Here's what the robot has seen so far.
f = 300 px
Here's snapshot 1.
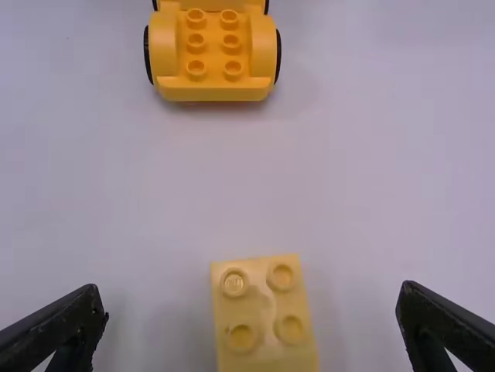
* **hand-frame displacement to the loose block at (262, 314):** Right: 0.004 metres, down: 0.006 metres, forward: 0.000 metres.
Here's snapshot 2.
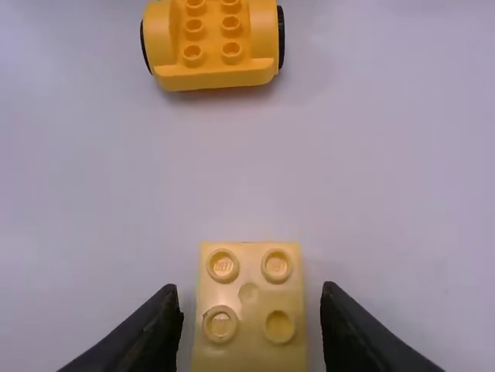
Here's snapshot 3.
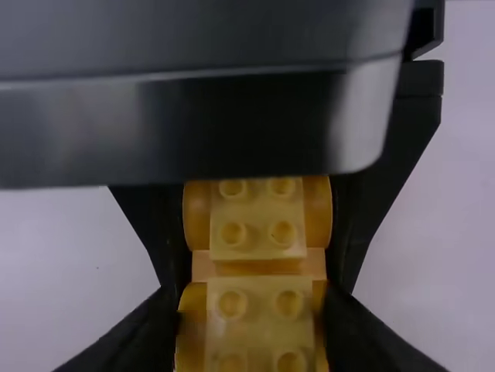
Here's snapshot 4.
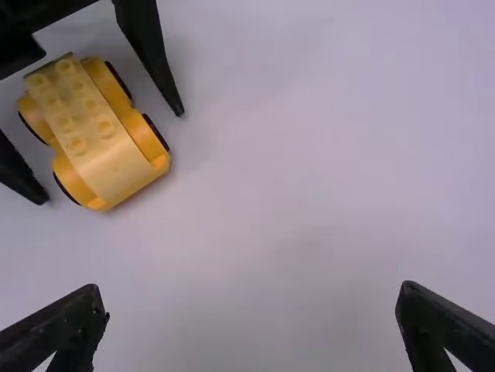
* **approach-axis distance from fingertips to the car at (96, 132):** 0.083 metres.
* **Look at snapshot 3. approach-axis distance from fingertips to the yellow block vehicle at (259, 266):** 0.008 metres.
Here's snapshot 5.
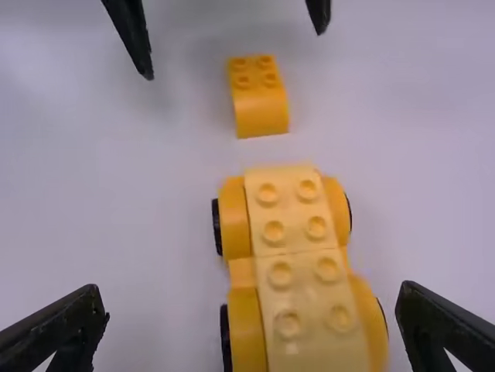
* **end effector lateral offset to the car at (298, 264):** Right: 0.017 metres.
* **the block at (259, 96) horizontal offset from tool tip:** Right: 0.005 metres.
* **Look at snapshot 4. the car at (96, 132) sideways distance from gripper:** Left: 0.080 metres.
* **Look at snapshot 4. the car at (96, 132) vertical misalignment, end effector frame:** Up: 0.031 metres.
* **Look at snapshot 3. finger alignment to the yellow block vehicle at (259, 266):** Right: 0.003 metres, up: 0.007 metres.
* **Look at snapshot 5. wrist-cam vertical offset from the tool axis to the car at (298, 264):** Up: 0.002 metres.
